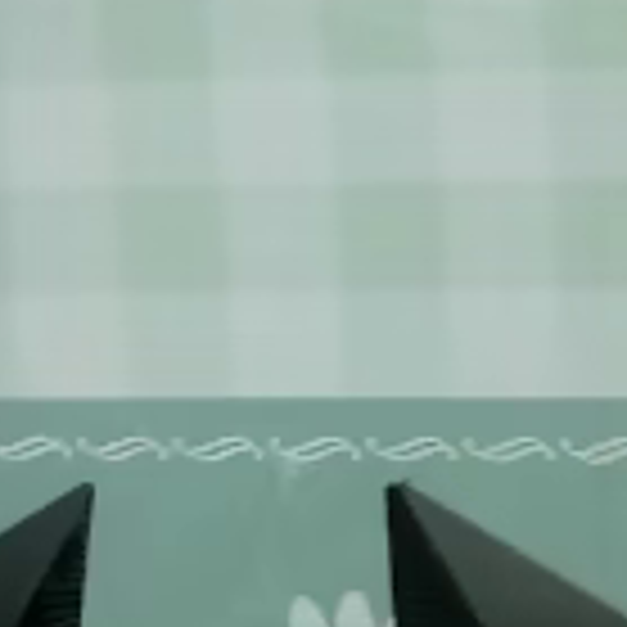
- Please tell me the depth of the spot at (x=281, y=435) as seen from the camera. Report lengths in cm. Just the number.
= 38.9
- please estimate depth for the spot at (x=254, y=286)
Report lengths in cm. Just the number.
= 38.8
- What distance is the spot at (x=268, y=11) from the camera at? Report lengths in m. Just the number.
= 0.388
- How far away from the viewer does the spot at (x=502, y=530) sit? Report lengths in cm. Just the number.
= 39.5
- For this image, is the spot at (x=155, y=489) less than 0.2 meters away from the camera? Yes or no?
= no
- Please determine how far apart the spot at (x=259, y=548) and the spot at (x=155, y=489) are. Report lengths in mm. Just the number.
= 45
